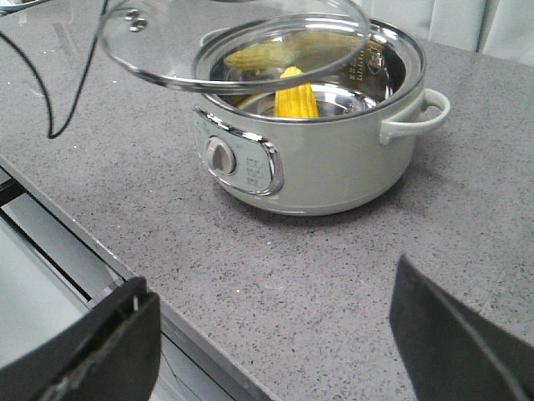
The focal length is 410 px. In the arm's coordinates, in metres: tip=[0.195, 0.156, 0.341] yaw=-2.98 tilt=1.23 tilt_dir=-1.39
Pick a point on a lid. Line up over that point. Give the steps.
Lid: pixel (209, 46)
Where the gripper would land: below the image
Gap right in the image ≈ -0.071 m
Gap up in the image ≈ 0.390 m
Image right, in the arm's axes = (cos(yaw), sin(yaw)) = (cos(-2.98), sin(-2.98)) = (-0.987, -0.161)
Image up, in the arm's axes = (-sin(yaw), cos(yaw)) = (0.161, -0.987)
Move = gap right · image right + gap up · image up = -0.071 · (-0.987, -0.161) + 0.390 · (0.161, -0.987) = (0.133, -0.373) m
New position = tip + move = (0.195, 0.156) + (0.133, -0.373) = (0.328, -0.217) m
Distance to move = √(0.133² + (-0.373)²) = 0.396 m
Already lined up (within 0.02 m)? 0.396 ≥ 0.02, so no
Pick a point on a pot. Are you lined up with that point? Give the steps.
Pot: pixel (325, 164)
Where the gripper would land: below the image
Gap right in the image ≈ 0.042 m
Gap up in the image ≈ 0.231 m
Image right, in the arm's axes = (cos(yaw), sin(yaw)) = (cos(-2.98), sin(-2.98)) = (-0.987, -0.161)
Image up, in the arm's axes = (-sin(yaw), cos(yaw)) = (0.161, -0.987)
Move = gap right · image right + gap up · image up = 0.042 · (-0.987, -0.161) + 0.231 · (0.161, -0.987) = (-0.004, -0.235) m
New position = tip + move = (0.195, 0.156) + (-0.004, -0.235) = (0.191, -0.079) m
Distance to move = √((-0.004)² + (-0.235)²) = 0.235 m
Lined up (within 0.02 m)? 0.235 ≥ 0.02, so no
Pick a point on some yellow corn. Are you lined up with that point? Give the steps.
Yellow corn: pixel (295, 102)
Where the gripper would land: below the image
Gap right in the image ≈ 0.021 m
Gap up in the image ≈ 0.339 m
Image right, in the arm's axes = (cos(yaw), sin(yaw)) = (cos(-2.98), sin(-2.98)) = (-0.987, -0.161)
Image up, in the arm's axes = (-sin(yaw), cos(yaw)) = (0.161, -0.987)
Move = gap right · image right + gap up · image up = 0.021 · (-0.987, -0.161) + 0.339 · (0.161, -0.987) = (0.034, -0.338) m
New position = tip + move = (0.195, 0.156) + (0.034, -0.338) = (0.229, -0.182) m
Distance to move = √(0.034² + (-0.338)²) = 0.340 m
Lined up (within 0.02 m)? 0.340 ≥ 0.02, so no
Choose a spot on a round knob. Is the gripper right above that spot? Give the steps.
Round knob: pixel (219, 154)
Where the gripper would land: below the image
Gap right in the image ≈ -0.058 m
Gap up in the image ≈ 0.260 m
Image right, in the arm's axes = (cos(yaw), sin(yaw)) = (cos(-2.98), sin(-2.98)) = (-0.987, -0.161)
Image up, in the arm's axes = (-sin(yaw), cos(yaw)) = (0.161, -0.987)
Move = gap right · image right + gap up · image up = -0.058 · (-0.987, -0.161) + 0.260 · (0.161, -0.987) = (0.099, -0.247) m
New position = tip + move = (0.195, 0.156) + (0.099, -0.247) = (0.294, -0.091) m
Distance to move = √(0.099² + (-0.247)²) = 0.266 m
Lined up (within 0.02 m)? 0.266 ≥ 0.02, so no
